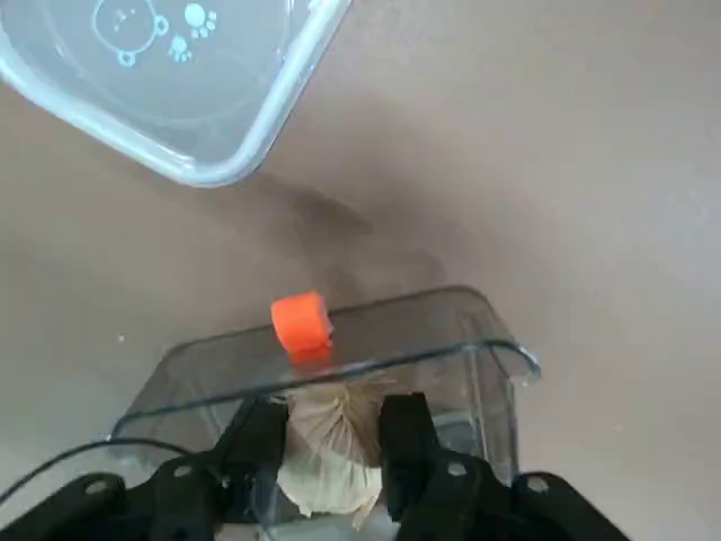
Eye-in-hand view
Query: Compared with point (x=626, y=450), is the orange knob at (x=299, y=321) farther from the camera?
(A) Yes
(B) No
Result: B
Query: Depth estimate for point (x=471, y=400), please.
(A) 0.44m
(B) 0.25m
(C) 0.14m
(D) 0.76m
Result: B
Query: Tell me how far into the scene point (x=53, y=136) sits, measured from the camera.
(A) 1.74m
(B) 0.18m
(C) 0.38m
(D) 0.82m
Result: B
